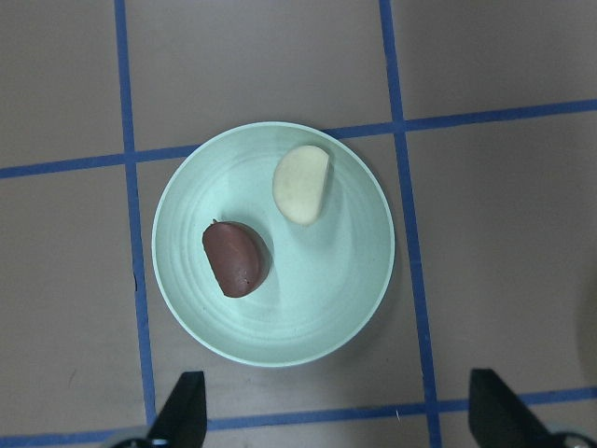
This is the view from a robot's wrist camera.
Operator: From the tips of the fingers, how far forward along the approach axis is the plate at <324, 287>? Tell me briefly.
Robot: Measured along the approach axis, the fingertips are short of the plate at <324, 287> by 210mm.
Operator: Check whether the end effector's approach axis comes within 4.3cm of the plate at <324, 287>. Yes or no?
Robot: Yes.
